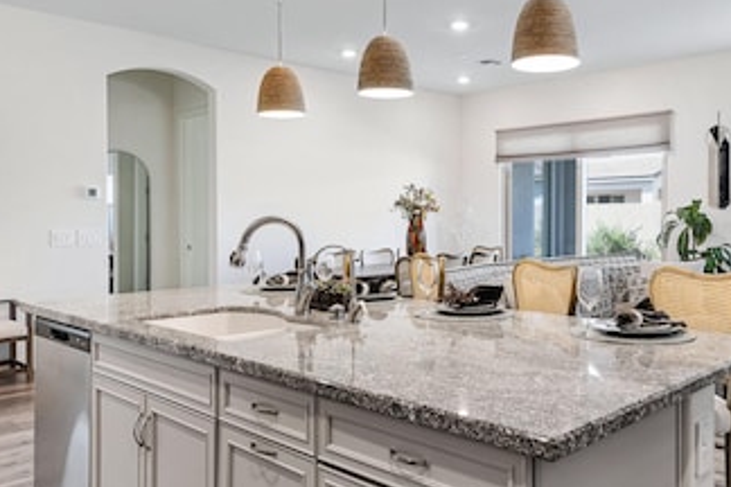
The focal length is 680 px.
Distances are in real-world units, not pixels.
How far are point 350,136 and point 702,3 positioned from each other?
3914mm

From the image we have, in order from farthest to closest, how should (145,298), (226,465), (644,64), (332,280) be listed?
(644,64)
(145,298)
(332,280)
(226,465)

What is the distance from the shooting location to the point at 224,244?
6.57m

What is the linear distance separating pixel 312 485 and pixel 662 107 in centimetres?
608

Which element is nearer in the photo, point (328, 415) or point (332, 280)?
point (328, 415)

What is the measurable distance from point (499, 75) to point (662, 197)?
87.8 inches

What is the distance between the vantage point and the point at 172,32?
6016 millimetres

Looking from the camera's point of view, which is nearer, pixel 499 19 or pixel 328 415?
pixel 328 415

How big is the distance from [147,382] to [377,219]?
18.6ft

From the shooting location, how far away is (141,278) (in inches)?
320

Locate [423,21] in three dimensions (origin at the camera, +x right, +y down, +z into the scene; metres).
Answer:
(0.48, -1.78, 5.35)

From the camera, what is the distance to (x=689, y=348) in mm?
1742

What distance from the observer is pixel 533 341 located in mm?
1948

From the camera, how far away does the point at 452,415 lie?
1230mm

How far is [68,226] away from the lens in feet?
19.0

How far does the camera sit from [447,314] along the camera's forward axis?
2433mm

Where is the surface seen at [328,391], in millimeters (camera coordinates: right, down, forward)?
(-72, 322, 1519)

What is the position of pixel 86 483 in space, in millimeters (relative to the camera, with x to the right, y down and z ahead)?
(-980, 864, 2648)

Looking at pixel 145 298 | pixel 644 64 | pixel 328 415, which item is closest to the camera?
pixel 328 415

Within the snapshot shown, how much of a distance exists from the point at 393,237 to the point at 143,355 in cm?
582

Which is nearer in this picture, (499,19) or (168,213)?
(499,19)

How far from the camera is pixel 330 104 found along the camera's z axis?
731cm

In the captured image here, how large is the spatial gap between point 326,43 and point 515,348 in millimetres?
4852
